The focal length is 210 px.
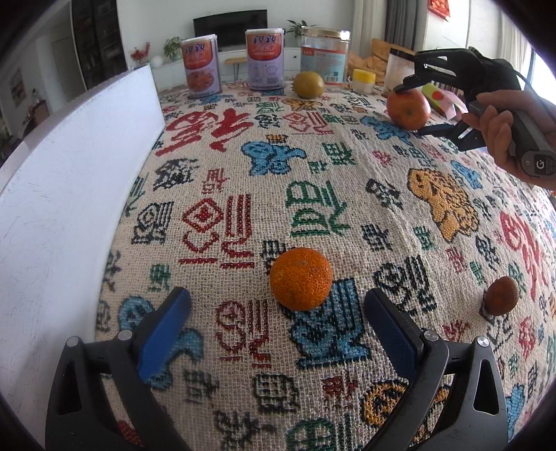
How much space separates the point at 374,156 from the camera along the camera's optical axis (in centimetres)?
19.8

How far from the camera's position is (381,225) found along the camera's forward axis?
0.472 ft

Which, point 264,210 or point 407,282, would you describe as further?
point 264,210

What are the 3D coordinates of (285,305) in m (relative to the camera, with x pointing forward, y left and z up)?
(0.104, -0.005, -0.038)

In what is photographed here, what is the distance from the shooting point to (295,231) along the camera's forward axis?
14.2cm

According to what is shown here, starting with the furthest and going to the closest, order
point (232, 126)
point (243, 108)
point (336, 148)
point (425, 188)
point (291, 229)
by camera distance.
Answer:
point (243, 108), point (232, 126), point (336, 148), point (425, 188), point (291, 229)

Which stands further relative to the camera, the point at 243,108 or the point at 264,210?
the point at 243,108

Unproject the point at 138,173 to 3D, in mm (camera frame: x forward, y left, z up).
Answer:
(188, 145, 59)

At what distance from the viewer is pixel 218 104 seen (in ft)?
0.94

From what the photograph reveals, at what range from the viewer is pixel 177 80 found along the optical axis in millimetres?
1978

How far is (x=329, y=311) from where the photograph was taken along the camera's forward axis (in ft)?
0.36

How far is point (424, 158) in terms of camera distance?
20.4 cm

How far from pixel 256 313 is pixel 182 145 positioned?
7.95 inches

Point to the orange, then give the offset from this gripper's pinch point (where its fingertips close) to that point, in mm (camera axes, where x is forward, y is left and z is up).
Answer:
[301, 278], offset (-33, -12, 12)

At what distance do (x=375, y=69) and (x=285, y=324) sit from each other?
2218mm

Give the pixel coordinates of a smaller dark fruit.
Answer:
(501,296)

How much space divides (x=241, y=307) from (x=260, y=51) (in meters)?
0.37

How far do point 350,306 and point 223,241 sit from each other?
88 millimetres

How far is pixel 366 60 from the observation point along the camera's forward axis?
1507mm
